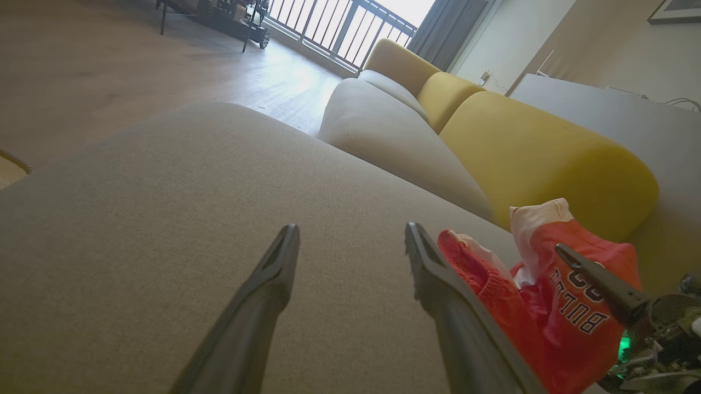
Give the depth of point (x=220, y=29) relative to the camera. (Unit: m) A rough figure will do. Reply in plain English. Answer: Roughly 2.4 meters.
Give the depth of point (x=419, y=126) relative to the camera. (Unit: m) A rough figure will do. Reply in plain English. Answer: Roughly 1.3 meters.
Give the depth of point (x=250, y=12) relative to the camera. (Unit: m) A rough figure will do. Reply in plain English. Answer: Roughly 2.5 meters.
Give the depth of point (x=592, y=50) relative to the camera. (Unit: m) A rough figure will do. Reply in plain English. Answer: Roughly 1.6 meters.
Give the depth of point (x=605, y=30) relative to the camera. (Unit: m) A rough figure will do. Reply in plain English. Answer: Roughly 1.6 meters.
